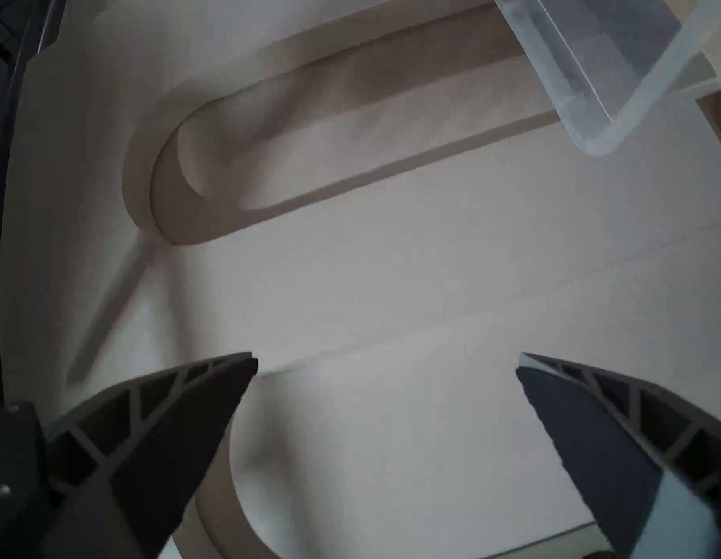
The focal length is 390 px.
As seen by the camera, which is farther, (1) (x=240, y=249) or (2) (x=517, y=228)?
(1) (x=240, y=249)

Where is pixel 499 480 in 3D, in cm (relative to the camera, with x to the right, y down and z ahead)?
(44.7, 66.0, 121.4)

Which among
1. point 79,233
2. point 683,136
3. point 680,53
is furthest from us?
point 79,233

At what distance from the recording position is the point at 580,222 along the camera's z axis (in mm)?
1155

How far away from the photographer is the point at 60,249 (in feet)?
5.120

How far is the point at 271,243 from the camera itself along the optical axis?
1.355m

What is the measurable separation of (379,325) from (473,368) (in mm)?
370

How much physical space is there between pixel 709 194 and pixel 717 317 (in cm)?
43.1

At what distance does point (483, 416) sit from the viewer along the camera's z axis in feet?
4.149

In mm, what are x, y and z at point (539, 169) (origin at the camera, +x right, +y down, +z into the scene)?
(597, -364, 1216)

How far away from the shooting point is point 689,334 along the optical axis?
1.154 m

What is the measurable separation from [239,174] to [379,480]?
52.34 inches

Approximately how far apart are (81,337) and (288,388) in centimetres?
83.6

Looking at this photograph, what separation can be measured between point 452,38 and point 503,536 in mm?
1977

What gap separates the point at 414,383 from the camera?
4.375 feet

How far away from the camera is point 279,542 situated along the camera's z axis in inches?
52.18

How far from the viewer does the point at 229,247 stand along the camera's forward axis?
4.551ft

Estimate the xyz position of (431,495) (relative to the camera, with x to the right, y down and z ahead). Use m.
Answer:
(0.227, 0.718, 1.252)

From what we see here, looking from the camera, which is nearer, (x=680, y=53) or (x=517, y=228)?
(x=680, y=53)

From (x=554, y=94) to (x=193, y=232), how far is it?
1.596 meters

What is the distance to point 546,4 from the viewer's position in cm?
36.5

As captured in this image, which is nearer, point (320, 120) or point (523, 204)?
point (523, 204)

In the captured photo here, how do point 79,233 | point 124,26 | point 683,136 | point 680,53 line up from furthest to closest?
point 124,26 → point 79,233 → point 683,136 → point 680,53
